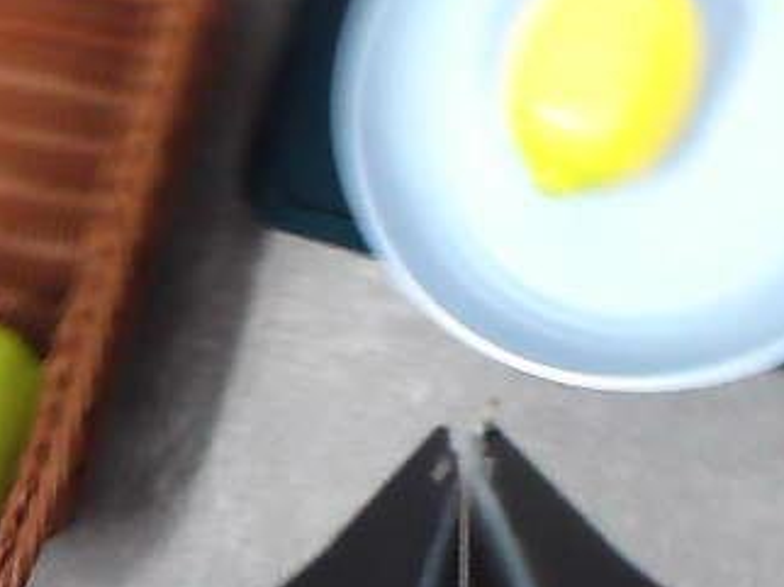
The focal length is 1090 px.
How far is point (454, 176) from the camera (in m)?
0.374
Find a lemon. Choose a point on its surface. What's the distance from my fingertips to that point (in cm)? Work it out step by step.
Where the fingertips would meet: at (473, 506), depth: about 12.3 cm
Lemon: at (605, 74), depth: about 31.2 cm
Ahead = object depth - fingertip depth = 31.2 - 12.3 = 18.9 cm
Right of the fingertips: about 3.9 cm
Down from the fingertips: about -7.8 cm
Total distance = sqrt(ahead^2 + right^2 + down^2) = sqrt(18.9^2 + 3.9^2 + (-7.8)^2) = 20.8 cm
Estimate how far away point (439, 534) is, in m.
0.101
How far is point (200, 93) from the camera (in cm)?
41.5
